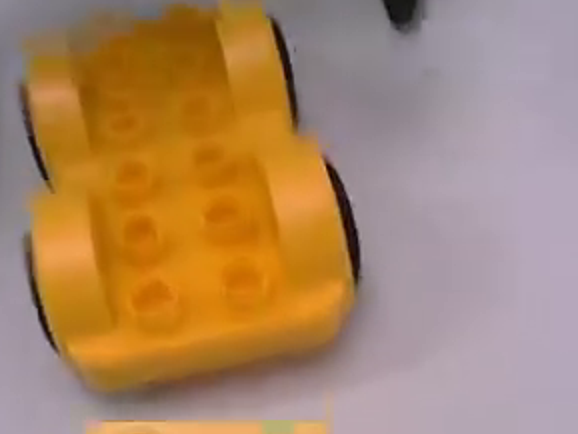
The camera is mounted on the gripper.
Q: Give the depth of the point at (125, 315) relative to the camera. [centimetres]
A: Estimated at 14.1 centimetres.
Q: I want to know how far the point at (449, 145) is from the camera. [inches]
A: Depth: 7.7 inches.
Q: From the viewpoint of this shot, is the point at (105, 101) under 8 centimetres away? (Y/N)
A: N
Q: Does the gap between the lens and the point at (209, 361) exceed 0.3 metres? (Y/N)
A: N
